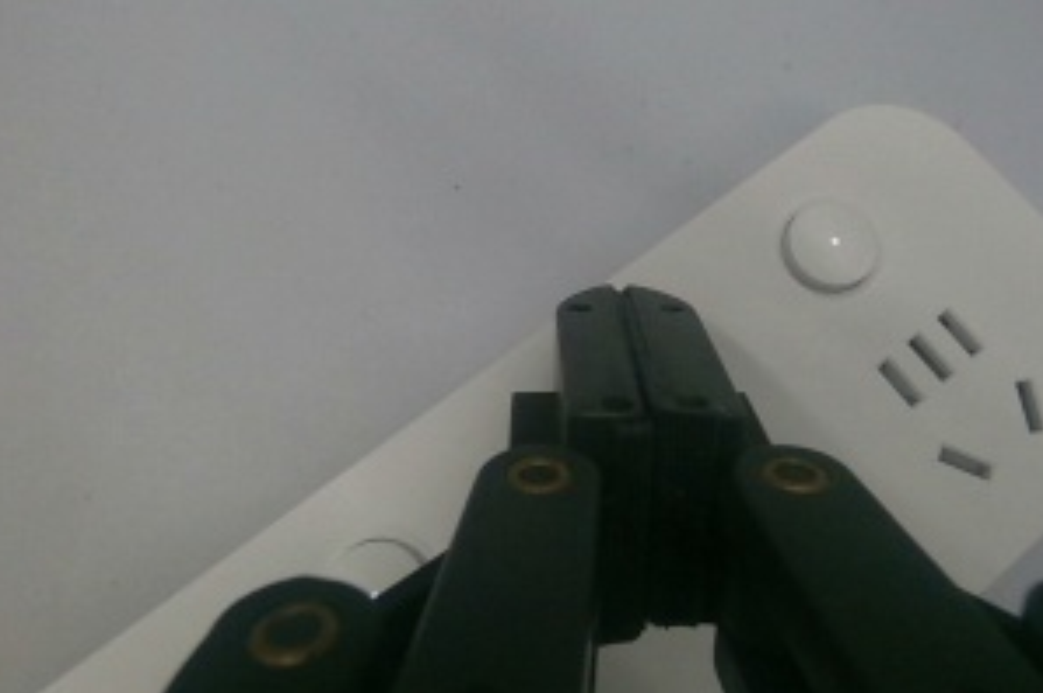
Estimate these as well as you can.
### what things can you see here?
black gripper, white power strip, pale surface

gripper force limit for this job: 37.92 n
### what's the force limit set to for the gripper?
37.92 n

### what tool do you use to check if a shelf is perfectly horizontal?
a spirit level

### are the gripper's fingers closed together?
yes, they're closed

### Could you tell me the width of the round white button near (831,243)? In millimetres, please.
roughly 15 mm

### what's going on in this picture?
a closed black gripper is held over a white power strip lying on a plain pale grey surface.

